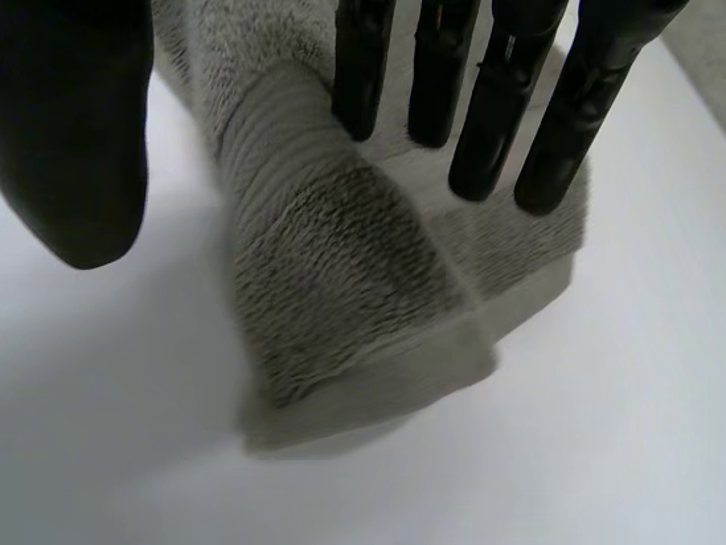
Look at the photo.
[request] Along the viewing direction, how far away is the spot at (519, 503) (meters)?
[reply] About 0.232 meters.
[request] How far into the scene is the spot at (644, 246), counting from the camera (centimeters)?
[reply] 37.2 centimeters, roughly.
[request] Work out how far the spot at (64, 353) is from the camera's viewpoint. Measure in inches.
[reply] Looks like 6.6 inches.
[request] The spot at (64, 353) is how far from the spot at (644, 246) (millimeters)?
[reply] That's roughly 364 millimeters.
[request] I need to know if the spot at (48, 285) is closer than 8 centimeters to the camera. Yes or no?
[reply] no
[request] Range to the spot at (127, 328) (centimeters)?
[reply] 17.5 centimeters or so.
